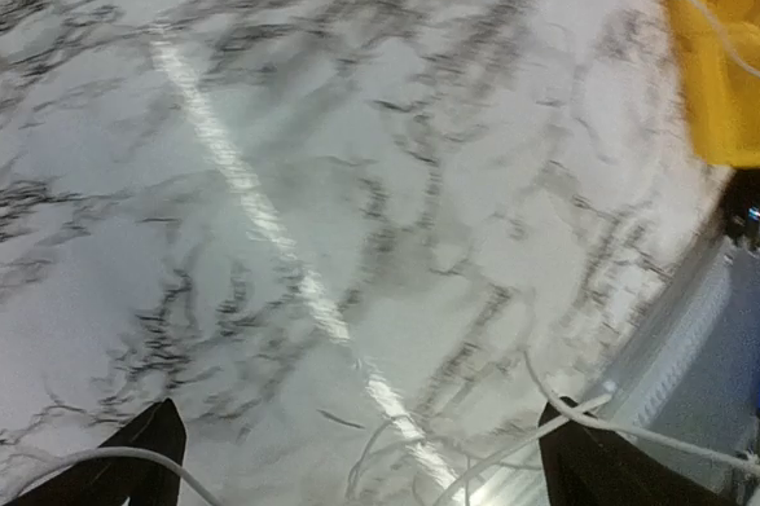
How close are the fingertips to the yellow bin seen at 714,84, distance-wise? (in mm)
approx. 414 mm
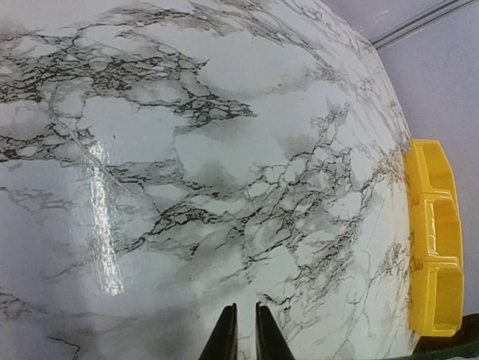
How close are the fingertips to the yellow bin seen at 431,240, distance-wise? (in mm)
approx. 392 mm
